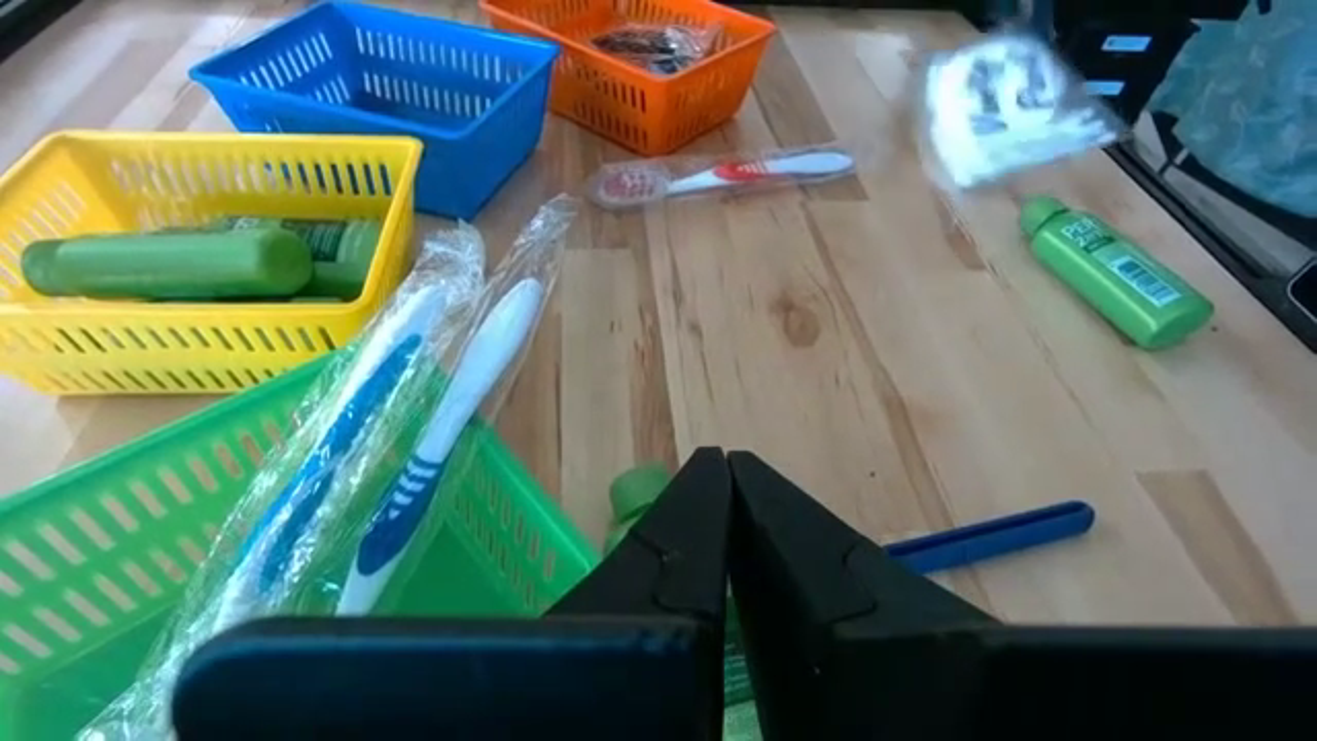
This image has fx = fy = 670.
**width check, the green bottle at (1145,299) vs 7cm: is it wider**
No.

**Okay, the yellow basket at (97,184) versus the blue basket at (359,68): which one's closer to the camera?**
The yellow basket.

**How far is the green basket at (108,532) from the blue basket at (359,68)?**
Approx. 313mm.

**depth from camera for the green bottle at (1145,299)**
Approx. 295mm.

